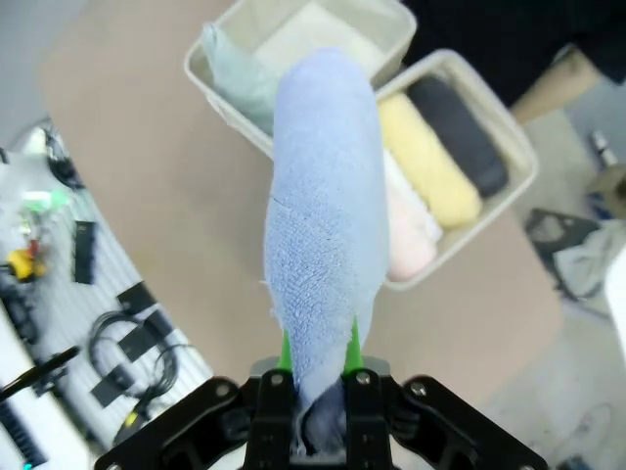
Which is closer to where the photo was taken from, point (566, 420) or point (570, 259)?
Point (570, 259)
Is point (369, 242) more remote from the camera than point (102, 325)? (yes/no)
No
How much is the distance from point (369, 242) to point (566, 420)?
~230.2 centimeters
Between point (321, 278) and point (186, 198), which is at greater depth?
Point (186, 198)
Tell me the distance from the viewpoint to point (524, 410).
~154.2 centimeters
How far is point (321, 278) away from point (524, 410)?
~202.3 centimeters
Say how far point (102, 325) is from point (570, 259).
~144.0 centimeters
